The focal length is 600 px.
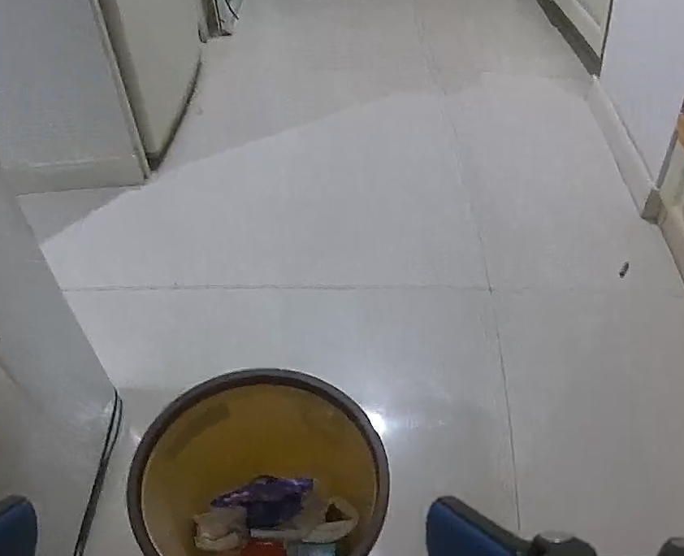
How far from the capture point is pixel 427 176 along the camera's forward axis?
124.3 cm

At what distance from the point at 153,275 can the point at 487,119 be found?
33.71 inches

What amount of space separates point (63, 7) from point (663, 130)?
3.796 feet

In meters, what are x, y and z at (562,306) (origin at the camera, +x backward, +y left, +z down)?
(-1.008, -0.387, 0.040)

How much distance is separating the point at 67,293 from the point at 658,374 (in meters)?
1.066

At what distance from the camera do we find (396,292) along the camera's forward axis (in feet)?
3.383

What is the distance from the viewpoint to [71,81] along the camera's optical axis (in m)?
1.066

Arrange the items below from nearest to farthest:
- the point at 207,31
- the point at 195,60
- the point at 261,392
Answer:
the point at 261,392 < the point at 195,60 < the point at 207,31

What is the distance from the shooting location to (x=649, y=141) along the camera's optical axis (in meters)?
1.131

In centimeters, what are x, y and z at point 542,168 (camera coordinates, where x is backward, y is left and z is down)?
(-126.4, -44.3, -24.4)

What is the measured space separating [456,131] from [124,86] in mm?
734

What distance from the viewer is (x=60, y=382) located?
66.3 cm

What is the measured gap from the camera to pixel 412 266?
3.520 feet

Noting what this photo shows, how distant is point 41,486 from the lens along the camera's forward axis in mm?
598

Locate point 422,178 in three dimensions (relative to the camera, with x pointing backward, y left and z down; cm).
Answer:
(-123.9, -16.9, -20.7)

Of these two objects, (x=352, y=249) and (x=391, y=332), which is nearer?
(x=391, y=332)

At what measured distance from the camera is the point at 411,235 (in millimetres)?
1123

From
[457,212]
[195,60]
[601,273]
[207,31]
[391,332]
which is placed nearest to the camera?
[391,332]

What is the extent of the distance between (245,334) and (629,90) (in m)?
1.000

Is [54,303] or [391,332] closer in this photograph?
[54,303]

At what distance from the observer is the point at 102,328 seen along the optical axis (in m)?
0.987

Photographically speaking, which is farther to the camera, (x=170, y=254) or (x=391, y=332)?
(x=170, y=254)

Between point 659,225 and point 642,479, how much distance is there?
1.891ft
